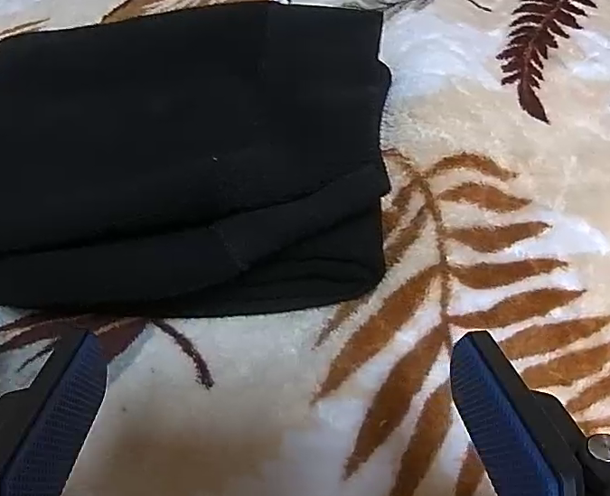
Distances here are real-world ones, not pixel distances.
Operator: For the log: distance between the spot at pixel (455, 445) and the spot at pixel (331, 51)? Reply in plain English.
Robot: My estimate is 15.4 cm.
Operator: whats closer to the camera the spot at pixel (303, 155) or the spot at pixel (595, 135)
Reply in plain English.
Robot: That's the spot at pixel (303, 155).
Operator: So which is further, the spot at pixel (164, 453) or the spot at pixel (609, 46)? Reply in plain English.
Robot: It's the spot at pixel (609, 46).
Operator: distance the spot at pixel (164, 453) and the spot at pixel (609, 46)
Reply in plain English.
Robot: It's about 33.7 cm.
